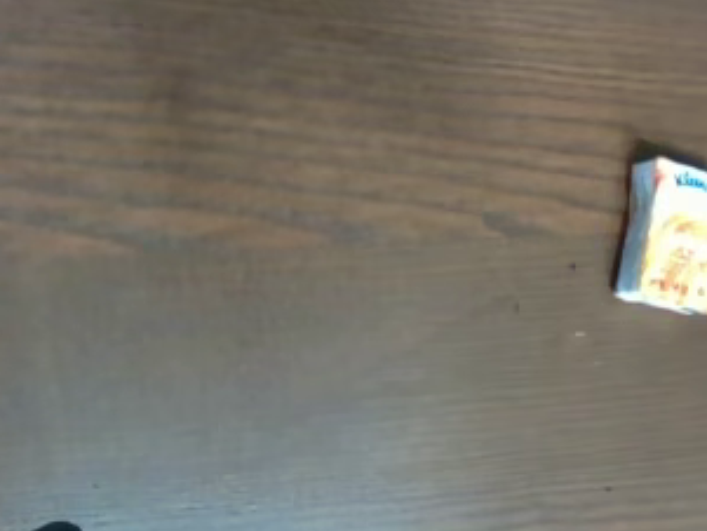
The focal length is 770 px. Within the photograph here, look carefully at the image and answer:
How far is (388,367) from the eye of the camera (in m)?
0.367

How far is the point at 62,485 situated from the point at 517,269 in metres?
0.232

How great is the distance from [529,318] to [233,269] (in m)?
0.149

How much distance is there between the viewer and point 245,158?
364mm

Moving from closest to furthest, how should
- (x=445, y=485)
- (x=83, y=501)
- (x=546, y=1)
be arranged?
(x=83, y=501)
(x=445, y=485)
(x=546, y=1)

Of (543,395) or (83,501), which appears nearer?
(83,501)

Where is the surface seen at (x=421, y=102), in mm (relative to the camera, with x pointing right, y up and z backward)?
(35, 82, -386)

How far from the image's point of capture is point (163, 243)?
35.3 centimetres

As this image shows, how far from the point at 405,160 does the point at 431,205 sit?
25 mm

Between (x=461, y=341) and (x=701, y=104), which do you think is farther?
(x=701, y=104)

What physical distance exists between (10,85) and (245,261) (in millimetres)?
122

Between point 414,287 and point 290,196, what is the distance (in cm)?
7.4

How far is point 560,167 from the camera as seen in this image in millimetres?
399

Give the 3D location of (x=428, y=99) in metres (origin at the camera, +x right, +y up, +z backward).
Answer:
(0.039, 0.083, -0.387)

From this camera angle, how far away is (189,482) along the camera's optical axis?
34.4 cm

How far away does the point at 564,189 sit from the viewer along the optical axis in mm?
397

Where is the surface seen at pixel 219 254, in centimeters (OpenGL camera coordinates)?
(-5.9, 0.4, -35.7)

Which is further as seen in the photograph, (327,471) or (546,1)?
(546,1)

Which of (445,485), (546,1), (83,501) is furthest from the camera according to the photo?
(546,1)

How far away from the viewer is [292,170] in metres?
0.368

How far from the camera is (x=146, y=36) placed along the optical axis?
36.1 centimetres

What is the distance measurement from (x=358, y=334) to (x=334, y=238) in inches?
1.86

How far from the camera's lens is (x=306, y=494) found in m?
0.353
